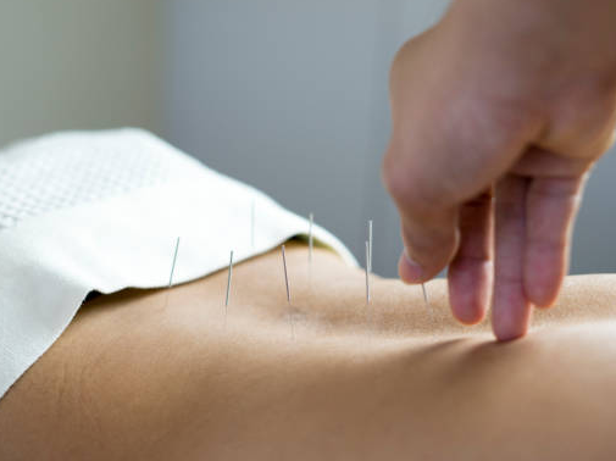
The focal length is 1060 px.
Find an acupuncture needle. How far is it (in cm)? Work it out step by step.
Location: (288, 293)
Edges: (282, 245), (293, 338)
Size in the image = sqrt((293 - 282)^2 + (338 - 245)^2) = 94 px
Actual size ≈ 4.5 cm
Depth = focal length * actual size / size in the image = 1060 * 4.5 / 94 = 50.7 cm
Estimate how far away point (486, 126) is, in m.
0.36
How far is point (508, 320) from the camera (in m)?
0.41
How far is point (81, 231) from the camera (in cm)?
53.1
